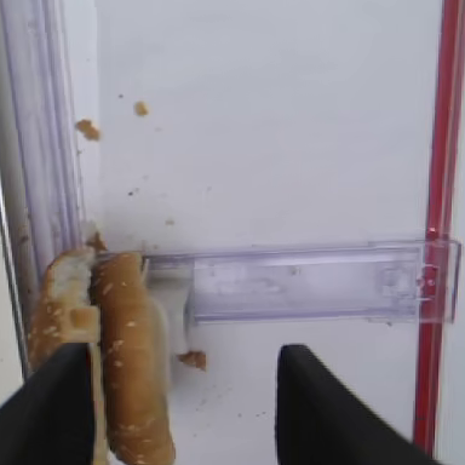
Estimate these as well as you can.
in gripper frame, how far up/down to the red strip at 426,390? 10.3 cm down.
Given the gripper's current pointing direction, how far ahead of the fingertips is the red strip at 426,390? 13.6 cm.
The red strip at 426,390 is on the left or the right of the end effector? Right.
